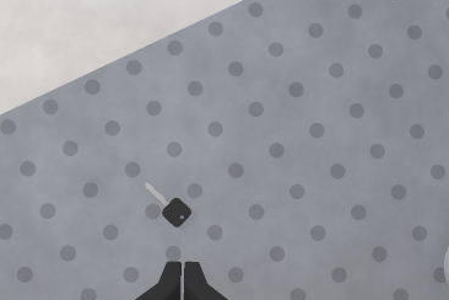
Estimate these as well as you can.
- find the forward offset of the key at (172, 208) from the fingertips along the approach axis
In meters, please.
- It's 0.252 m.
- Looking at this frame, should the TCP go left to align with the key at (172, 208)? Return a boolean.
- true
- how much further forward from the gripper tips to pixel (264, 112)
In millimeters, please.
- About 277 mm along the axis.
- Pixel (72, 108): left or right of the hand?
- My answer: left.
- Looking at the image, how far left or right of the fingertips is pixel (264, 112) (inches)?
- My estimate is 3.5 in right.
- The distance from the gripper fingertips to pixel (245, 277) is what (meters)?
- 0.272 m from the fingertips.
